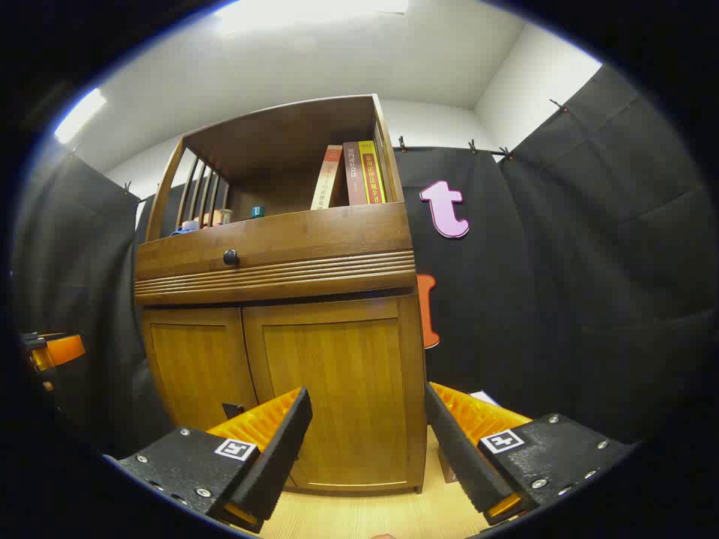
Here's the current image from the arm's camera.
**Question:** Estimate the distance from the camera to point <443, 329>.
**Answer:** 89.5 cm

**Question:** Work out whether point <386, 276> or point <530, 355> is the more distant one.
**Answer:** point <530, 355>

**Question:** Taking 100 cm as the threshold, is point <247, 210> beyond it from the camera?
**Answer:** no

**Question:** How much larger is the depth of point <556, 310> than that of point <311, 454>?
**Answer:** 43.7 cm

**Question:** Compute the depth of point <311, 349> in camera coordinates.
**Answer:** 34.5 cm

**Question:** Please determine how far apart point <386, 276> and point <311, 349> are.
**Answer:** 16.9 cm

